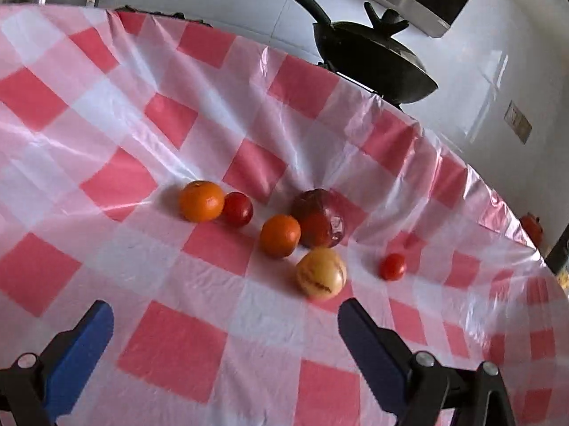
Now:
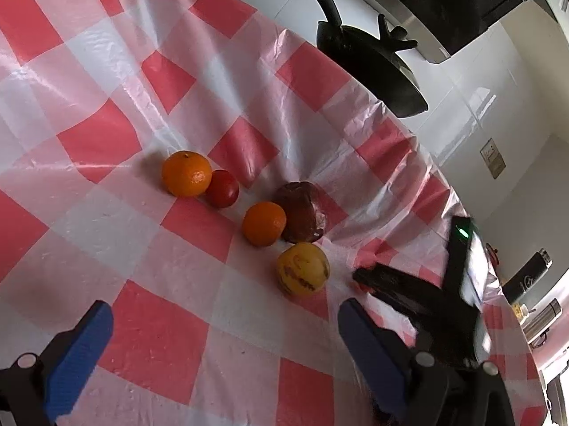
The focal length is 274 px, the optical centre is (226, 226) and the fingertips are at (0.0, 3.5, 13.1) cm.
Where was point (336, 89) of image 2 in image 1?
[327, 93]
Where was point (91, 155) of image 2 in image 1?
[113, 198]
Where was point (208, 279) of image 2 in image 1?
[226, 293]
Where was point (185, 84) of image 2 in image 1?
[189, 118]
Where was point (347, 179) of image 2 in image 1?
[359, 178]
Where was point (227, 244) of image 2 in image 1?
[246, 259]
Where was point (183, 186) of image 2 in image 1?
[199, 213]
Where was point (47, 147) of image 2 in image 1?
[72, 197]
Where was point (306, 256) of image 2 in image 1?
[320, 260]
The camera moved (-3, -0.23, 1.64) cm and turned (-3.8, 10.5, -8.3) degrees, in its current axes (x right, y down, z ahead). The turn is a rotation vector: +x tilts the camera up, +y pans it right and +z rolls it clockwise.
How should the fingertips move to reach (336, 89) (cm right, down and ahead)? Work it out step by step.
Match in image 1: (327, 93)
Lens distortion: significant, but it mostly cancels in the depth
Corrected for the turn = (327, 93) rotated by (3.8, -10.5, 8.3) degrees = (294, 90)
Shift in x = 294 - 336 = -42 px
Pixels from centre = 294 - 226 = 68 px
Depth = (focal length * move right - pixels from centre * move ahead) / shift = (274 * (-3) - 68 * 1.64) / (-42) = (-822 - 111.52) / (-42) = -933.52 / (-42) = 22.2 cm
Right of the camera ≈ 10.5 cm
Down from the camera ≈ -13.1 cm
Offset = (right, down, depth) - fingertips = (10.5, -13.1, 22.2) - (0.0, 3.5, 13.1) = (10.5, -16.6, 9.1) cm
Between the fingers? no
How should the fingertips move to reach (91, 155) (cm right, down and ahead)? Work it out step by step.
Match in image 1: (113, 198)
Lens distortion: too large to triangulate
Depth by eye ≈ 17.8 cm
Right of the camera ≈ -9.9 cm
Down from the camera ≈ -5.2 cm
Offset = (right, down, depth) - fingertips = (-9.9, -5.2, 17.8) - (0.0, 3.5, 13.1) = (-9.9, -8.7, 4.7) cm
Between the fingers? no
